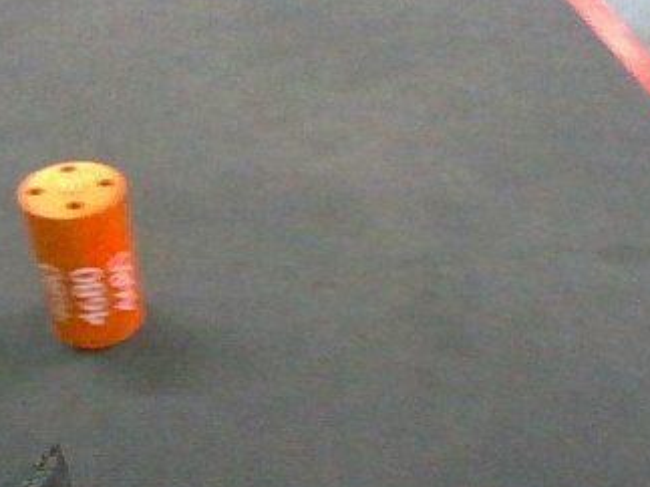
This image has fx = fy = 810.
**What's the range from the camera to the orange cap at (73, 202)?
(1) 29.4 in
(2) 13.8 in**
2

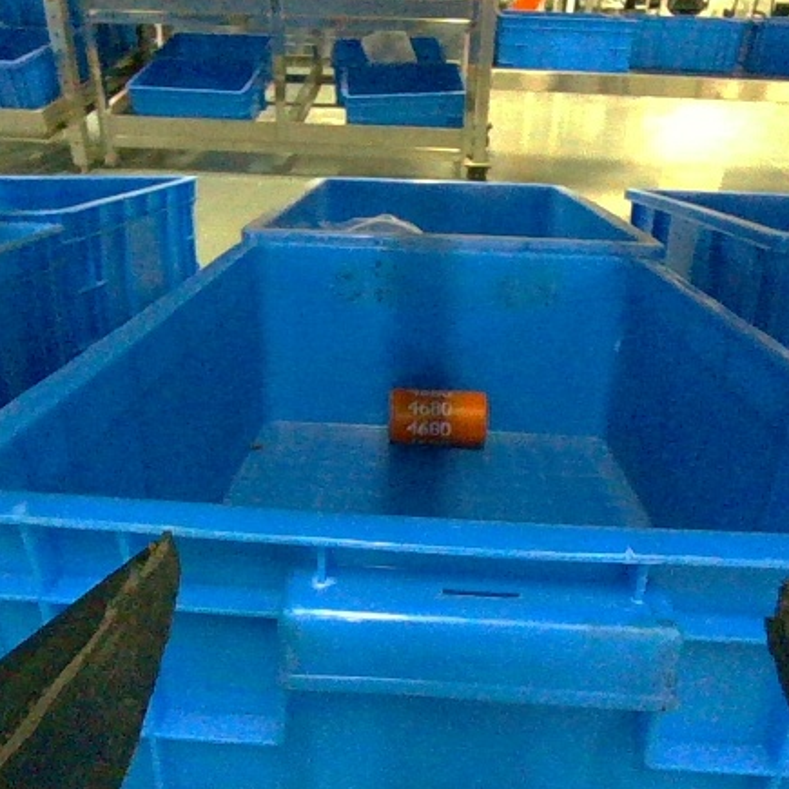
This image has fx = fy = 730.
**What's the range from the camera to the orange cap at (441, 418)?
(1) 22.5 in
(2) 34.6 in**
1

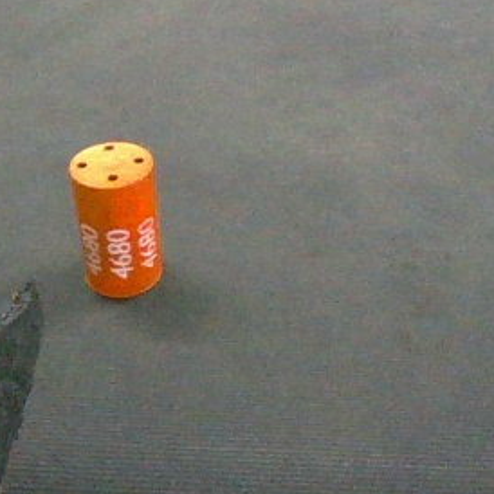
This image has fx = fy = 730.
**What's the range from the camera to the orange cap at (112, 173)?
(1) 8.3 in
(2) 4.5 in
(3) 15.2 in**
3

